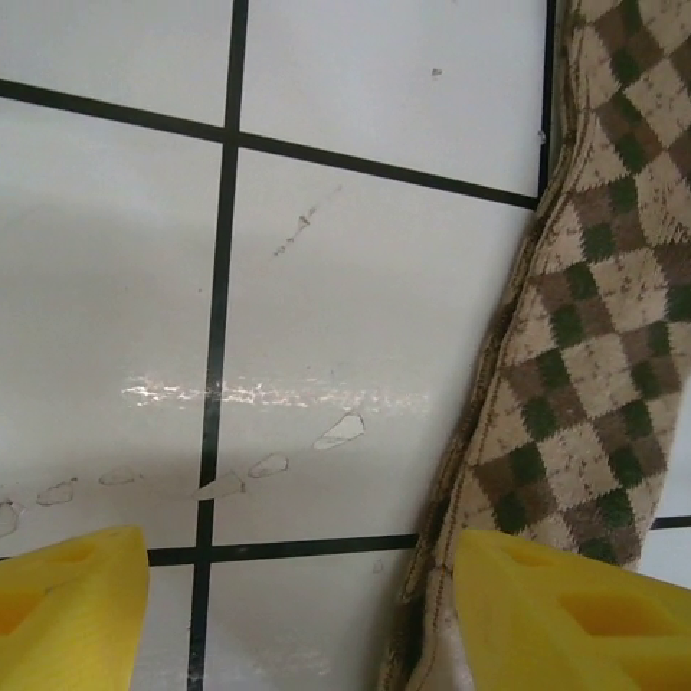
Q1. distance from fingertips to the argyle sock @ (612,331)? Report lengths in centimeters.
A1. 14.0 centimeters

